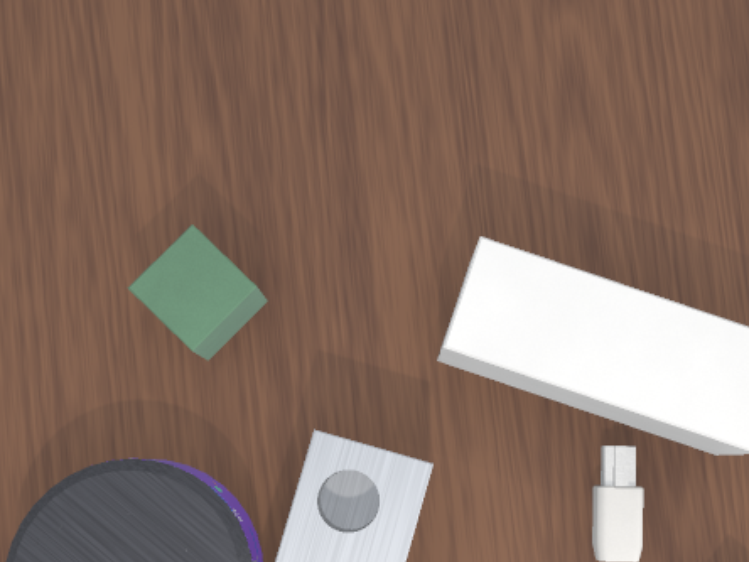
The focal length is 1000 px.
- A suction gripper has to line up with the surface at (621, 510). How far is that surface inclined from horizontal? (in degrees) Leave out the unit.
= 0
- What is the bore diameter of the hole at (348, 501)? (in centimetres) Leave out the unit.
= 2
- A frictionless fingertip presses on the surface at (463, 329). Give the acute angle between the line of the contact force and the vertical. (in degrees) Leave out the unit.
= 0
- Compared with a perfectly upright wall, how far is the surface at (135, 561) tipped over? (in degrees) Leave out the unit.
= 90
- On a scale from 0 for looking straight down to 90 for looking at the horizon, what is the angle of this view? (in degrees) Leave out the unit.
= 11
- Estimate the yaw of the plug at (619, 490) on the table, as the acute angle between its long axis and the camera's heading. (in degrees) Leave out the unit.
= 7
